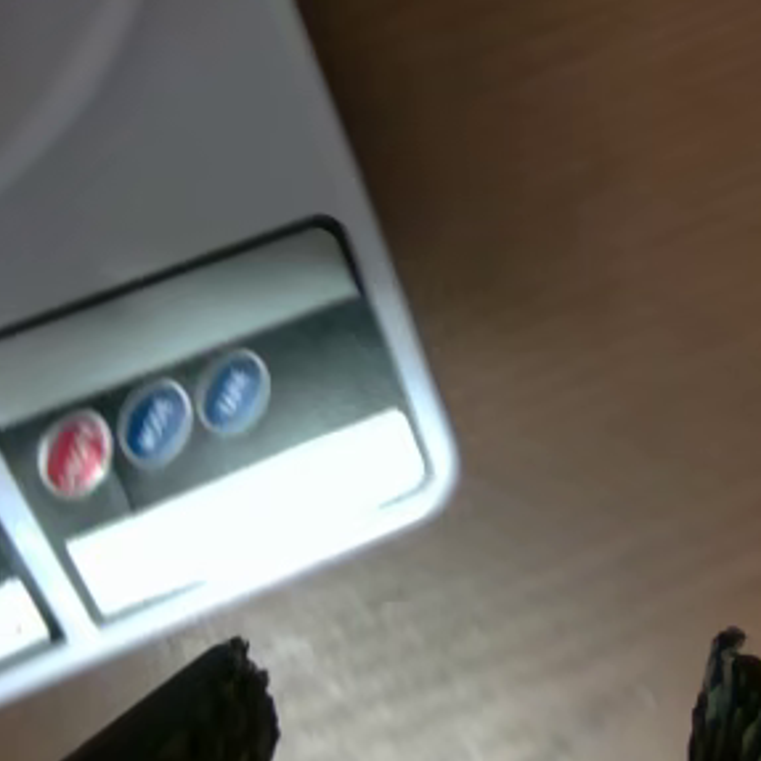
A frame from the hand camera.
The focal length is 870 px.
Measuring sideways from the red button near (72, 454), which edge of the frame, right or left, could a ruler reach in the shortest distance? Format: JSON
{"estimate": "left"}

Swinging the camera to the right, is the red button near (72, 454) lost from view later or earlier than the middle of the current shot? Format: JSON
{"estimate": "earlier"}

